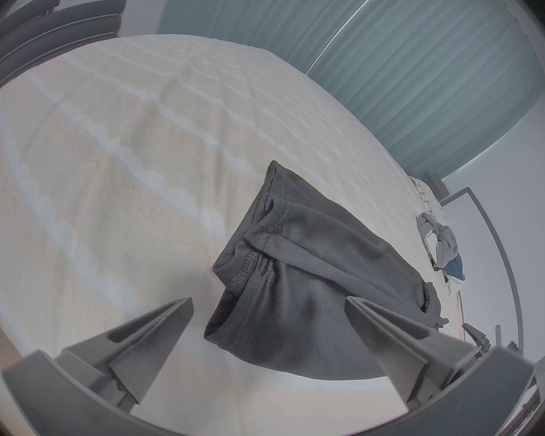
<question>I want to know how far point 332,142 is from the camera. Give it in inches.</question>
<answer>13.9 in</answer>
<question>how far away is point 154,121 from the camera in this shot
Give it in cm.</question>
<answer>13.1 cm</answer>
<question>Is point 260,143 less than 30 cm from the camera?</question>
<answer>Yep</answer>
